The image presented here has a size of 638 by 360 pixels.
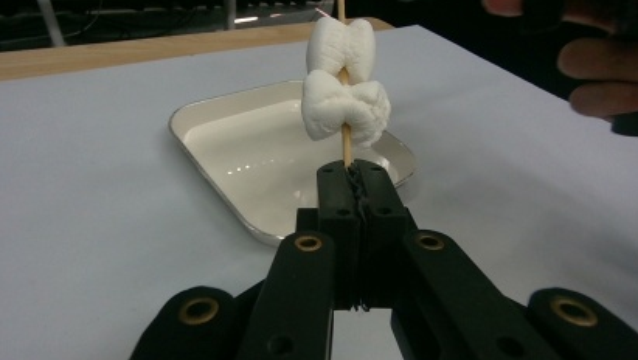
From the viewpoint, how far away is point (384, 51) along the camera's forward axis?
1.501 ft

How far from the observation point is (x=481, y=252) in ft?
0.767

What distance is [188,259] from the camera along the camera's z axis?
0.190 meters

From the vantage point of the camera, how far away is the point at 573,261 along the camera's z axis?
243mm

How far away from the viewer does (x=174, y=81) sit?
0.318 meters

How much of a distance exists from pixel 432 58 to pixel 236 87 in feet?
0.953

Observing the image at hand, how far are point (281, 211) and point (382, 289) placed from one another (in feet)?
0.497

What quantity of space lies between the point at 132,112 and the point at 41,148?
68mm

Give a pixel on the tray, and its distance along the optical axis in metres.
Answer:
(219, 148), 0.260 metres

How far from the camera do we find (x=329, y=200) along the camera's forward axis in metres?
0.085

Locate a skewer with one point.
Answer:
(345, 143)

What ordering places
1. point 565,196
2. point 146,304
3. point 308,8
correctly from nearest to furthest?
point 146,304 < point 565,196 < point 308,8

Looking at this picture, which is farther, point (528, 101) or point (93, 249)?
point (528, 101)

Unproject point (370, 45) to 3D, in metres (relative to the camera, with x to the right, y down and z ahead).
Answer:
(0.017, -0.046, 0.114)

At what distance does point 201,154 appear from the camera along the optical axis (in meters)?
0.250

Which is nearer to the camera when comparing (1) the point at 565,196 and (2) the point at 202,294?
(2) the point at 202,294

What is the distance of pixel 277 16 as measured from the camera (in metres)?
2.168

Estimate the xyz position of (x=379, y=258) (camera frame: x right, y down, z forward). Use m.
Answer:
(0.014, 0.018, 0.077)
